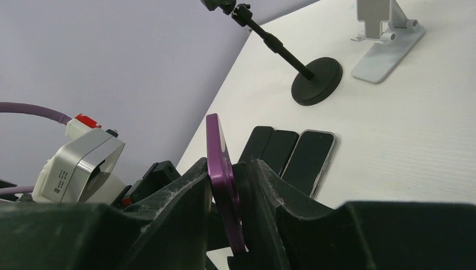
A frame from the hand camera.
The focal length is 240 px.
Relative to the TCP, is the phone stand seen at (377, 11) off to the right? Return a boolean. True
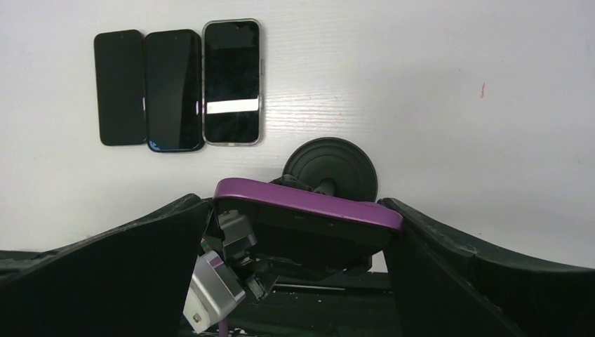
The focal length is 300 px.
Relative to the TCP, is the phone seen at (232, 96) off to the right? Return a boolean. False
